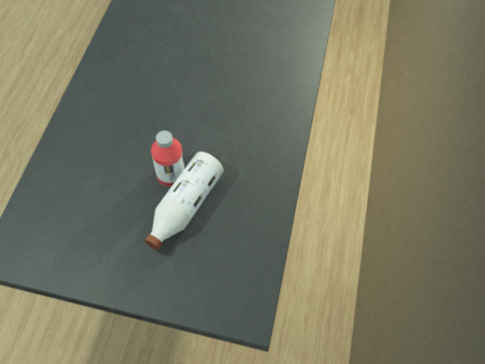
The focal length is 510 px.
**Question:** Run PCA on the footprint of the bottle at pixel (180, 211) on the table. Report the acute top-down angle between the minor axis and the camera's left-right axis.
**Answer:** 27°

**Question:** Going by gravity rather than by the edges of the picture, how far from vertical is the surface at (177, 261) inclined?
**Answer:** 90°

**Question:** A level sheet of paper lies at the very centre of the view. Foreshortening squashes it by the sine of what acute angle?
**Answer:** 59°

